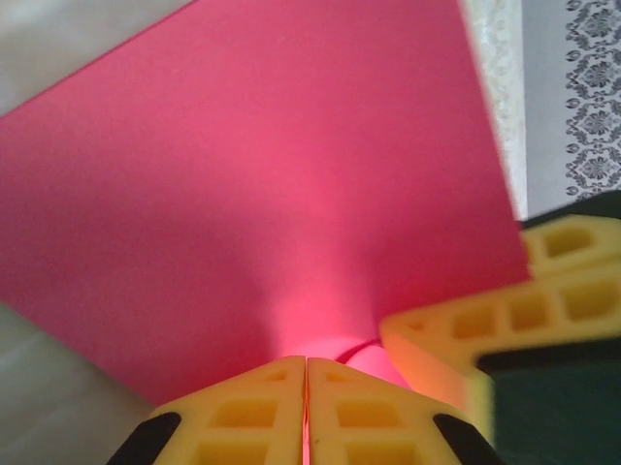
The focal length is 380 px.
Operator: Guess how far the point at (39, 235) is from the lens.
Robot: approx. 0.062 metres
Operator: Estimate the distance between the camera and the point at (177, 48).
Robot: approx. 0.059 metres
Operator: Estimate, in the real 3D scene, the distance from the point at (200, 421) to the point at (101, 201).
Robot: approx. 0.040 metres
